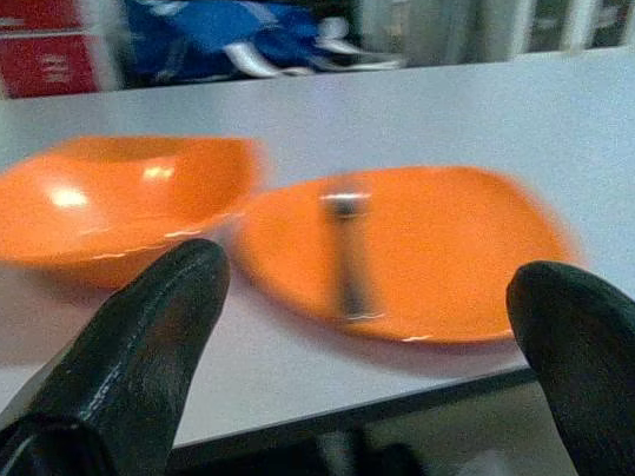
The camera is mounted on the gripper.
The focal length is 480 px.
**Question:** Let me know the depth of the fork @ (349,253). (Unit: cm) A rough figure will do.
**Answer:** 31 cm.

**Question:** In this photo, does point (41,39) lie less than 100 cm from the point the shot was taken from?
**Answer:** Yep.

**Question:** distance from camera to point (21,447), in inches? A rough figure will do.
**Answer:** 2 in.

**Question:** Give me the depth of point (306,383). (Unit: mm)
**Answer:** 225 mm.

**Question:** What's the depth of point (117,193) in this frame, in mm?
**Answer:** 360 mm.

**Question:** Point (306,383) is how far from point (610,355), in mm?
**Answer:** 171 mm.

